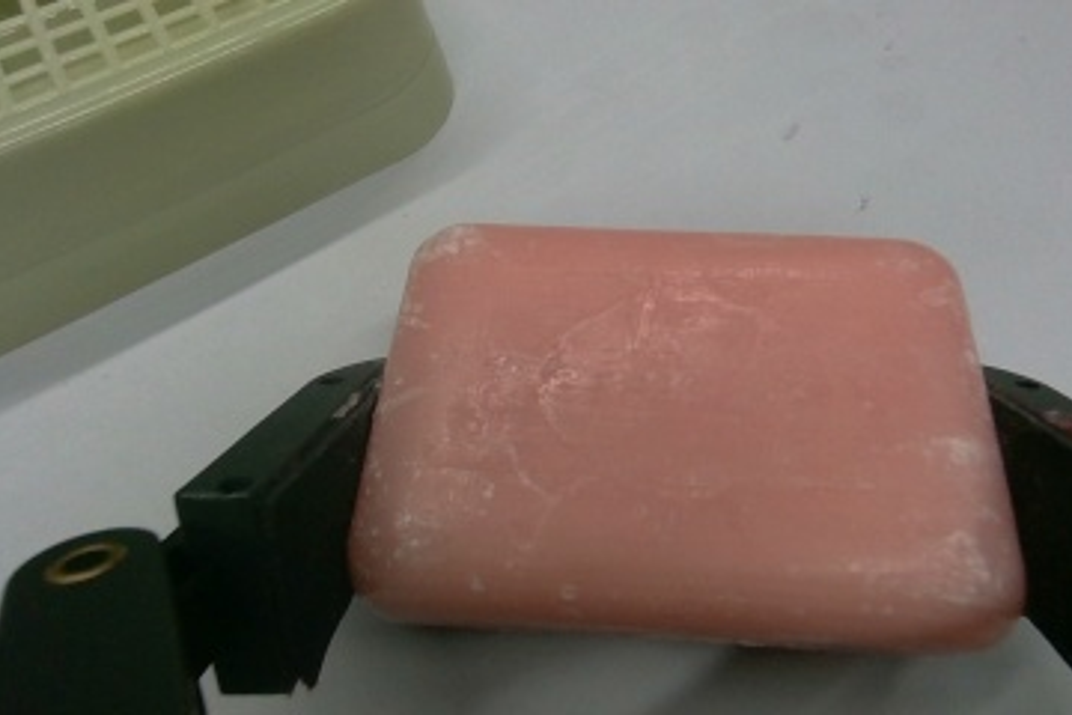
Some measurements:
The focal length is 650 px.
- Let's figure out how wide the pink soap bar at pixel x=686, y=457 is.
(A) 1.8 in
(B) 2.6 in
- A
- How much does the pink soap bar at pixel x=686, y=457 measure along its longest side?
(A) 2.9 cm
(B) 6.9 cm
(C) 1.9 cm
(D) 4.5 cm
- B
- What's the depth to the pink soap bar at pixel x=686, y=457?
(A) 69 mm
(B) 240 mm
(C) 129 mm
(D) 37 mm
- A
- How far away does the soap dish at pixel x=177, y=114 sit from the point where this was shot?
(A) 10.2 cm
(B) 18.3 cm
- A
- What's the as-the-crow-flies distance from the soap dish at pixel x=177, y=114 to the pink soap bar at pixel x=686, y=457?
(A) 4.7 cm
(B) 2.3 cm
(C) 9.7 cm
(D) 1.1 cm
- C
